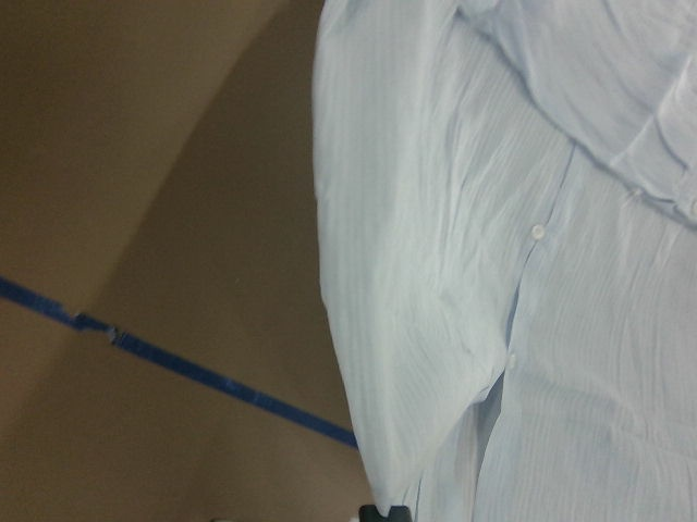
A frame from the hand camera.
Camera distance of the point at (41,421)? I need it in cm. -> 30.1 cm
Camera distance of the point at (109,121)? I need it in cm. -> 30.5 cm
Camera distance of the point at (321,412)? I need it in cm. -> 36.0 cm
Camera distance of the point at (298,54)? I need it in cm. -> 34.2 cm
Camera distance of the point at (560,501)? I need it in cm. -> 36.3 cm
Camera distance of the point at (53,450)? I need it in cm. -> 30.4 cm
